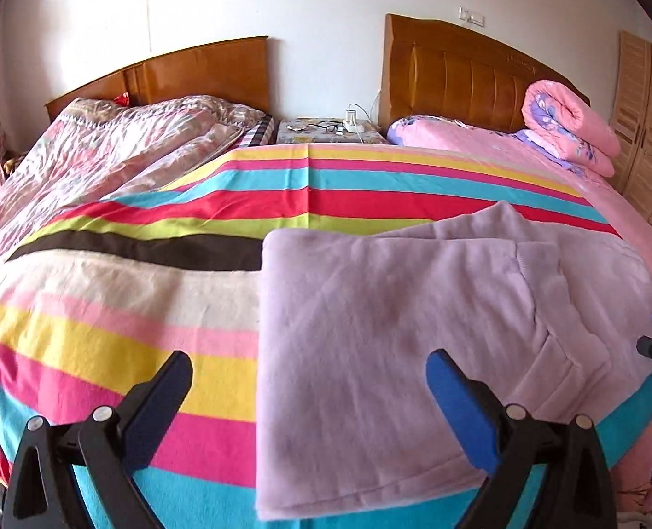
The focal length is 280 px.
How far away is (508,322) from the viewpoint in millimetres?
188

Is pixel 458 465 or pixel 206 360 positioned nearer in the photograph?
pixel 458 465

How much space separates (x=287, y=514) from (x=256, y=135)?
1.228 meters

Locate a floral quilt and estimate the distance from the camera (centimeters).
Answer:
(95, 156), 90.6 centimeters

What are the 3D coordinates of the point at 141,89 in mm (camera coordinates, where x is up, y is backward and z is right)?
(986, -1094, -992)

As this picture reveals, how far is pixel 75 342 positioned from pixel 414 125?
4.398 ft

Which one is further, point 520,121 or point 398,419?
point 520,121

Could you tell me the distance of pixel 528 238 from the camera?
0.940 ft

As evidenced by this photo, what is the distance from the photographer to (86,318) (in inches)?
6.68

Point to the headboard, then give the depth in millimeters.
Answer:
[473,82], 1171 millimeters

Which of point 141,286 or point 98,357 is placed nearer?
point 98,357

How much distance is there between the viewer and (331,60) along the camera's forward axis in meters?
1.222

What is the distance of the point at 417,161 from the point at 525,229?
227 mm

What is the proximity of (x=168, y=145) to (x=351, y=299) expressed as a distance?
3.209ft

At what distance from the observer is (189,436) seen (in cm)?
13.8

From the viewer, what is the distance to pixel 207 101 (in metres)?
1.107

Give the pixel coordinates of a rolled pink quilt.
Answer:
[569, 128]

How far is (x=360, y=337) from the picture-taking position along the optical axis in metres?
0.168

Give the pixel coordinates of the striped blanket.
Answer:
[136,294]

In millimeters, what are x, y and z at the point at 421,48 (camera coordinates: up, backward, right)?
(1097, -1077, 502)

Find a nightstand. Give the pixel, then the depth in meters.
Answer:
(330,130), 1.235 meters

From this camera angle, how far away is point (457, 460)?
0.388 ft
